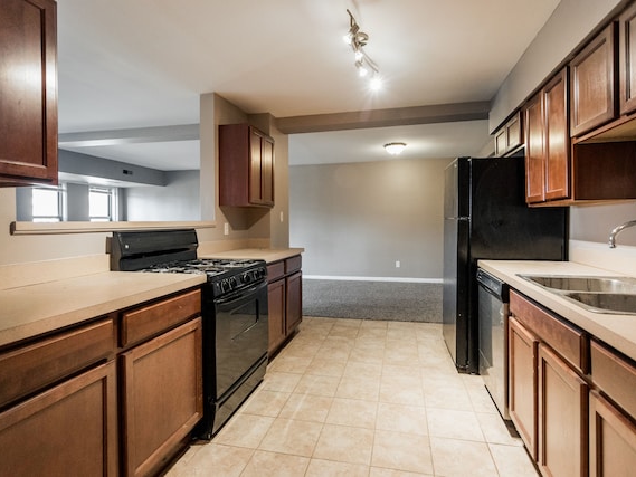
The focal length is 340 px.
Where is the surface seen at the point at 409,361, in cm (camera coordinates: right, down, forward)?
(78, 104, 286)

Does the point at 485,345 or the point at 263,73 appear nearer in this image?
the point at 485,345

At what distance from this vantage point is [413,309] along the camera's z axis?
4534mm

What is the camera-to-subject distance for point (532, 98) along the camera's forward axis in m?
2.28

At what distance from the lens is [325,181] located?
704 centimetres

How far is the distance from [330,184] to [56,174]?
19.3 feet

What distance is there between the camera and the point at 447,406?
2157 mm

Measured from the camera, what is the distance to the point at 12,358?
0.97 m

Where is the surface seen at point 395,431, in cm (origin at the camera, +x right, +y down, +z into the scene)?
(44, 109, 190)

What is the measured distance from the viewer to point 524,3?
1870 millimetres

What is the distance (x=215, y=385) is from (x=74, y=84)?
9.82 ft

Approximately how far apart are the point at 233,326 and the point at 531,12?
255 cm

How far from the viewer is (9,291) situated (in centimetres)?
147

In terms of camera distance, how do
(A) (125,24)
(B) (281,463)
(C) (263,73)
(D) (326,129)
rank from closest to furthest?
(B) (281,463) < (A) (125,24) < (C) (263,73) < (D) (326,129)

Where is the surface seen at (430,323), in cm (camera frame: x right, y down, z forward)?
(132, 99, 392)

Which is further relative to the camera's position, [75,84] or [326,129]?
[326,129]

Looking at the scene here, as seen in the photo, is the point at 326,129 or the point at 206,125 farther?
the point at 326,129

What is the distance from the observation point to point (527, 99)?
237 cm

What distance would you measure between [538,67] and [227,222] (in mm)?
2808

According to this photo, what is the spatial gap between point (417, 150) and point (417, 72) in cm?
315

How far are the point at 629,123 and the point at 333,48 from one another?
5.86 feet

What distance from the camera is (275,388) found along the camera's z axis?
8.05 ft

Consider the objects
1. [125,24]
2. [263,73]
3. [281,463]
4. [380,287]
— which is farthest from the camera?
[380,287]
